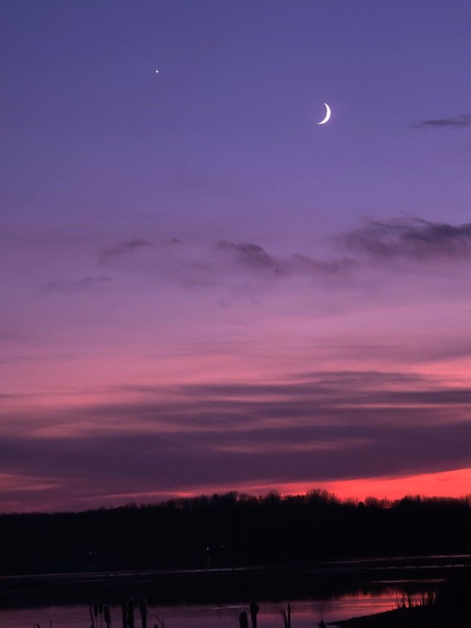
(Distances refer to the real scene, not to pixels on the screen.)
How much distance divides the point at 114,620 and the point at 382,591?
25012 mm

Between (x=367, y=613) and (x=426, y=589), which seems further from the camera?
(x=426, y=589)

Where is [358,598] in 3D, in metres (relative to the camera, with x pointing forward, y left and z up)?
(73.50, -9.35, -21.51)

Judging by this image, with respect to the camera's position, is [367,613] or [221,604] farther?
[221,604]

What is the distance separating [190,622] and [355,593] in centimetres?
2233

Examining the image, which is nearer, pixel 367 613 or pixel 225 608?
pixel 367 613

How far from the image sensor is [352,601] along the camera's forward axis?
71000 millimetres

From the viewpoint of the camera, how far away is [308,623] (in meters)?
55.7

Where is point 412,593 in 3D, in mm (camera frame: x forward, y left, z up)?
(71500, -13079, -20556)

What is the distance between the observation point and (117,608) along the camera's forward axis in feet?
245

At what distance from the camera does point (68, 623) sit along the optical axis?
63219mm

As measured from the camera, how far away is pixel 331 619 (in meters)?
57.8

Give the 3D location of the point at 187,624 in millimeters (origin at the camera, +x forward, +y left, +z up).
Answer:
(59719, 2958, -19103)

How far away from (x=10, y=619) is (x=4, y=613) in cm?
724

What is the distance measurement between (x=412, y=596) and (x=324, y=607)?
242 inches

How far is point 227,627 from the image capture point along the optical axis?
57062 millimetres

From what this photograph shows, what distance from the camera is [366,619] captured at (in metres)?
53.0

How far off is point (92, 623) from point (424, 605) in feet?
59.9

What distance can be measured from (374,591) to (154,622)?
2514 cm

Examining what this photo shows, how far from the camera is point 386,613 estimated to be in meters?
54.1

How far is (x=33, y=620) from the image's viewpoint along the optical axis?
6631cm
